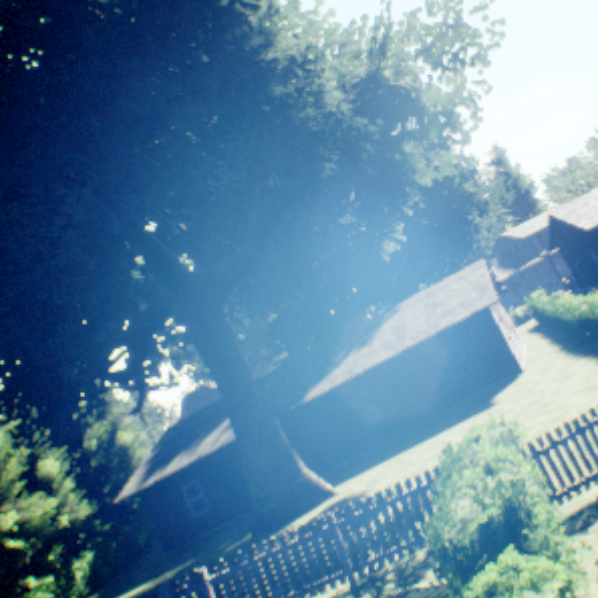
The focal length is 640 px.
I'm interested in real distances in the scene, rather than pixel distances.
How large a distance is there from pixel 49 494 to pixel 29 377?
1608 cm

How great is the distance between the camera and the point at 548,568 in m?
6.33

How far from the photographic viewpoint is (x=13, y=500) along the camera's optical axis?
3966cm

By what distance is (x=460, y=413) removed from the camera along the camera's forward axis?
95.2 ft

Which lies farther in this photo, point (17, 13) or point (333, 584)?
point (17, 13)

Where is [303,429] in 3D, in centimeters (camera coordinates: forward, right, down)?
(3407, 47, 624)

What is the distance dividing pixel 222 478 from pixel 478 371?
14.1 metres

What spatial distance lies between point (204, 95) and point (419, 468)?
15152 mm

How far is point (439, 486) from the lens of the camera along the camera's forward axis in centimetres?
997

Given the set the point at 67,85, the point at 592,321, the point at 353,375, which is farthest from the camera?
the point at 353,375

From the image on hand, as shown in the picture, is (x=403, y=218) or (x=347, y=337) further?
(x=403, y=218)

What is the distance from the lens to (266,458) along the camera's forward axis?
2784cm

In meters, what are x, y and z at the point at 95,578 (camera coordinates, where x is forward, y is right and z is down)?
(39.20, -10.05, 14.08)

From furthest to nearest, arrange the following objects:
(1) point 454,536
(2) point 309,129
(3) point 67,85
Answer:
(2) point 309,129 > (3) point 67,85 > (1) point 454,536

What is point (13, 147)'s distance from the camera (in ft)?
68.8

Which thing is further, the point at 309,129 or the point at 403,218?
the point at 403,218

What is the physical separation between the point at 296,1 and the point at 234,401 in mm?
16514

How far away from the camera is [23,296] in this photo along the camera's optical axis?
23.3 metres

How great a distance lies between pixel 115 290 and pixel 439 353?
15.5 metres

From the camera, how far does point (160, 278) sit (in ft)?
84.4

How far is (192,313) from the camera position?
27.9 meters

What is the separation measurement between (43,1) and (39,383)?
16.0 metres

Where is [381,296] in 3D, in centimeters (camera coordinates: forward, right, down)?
(5580, 728, -35)
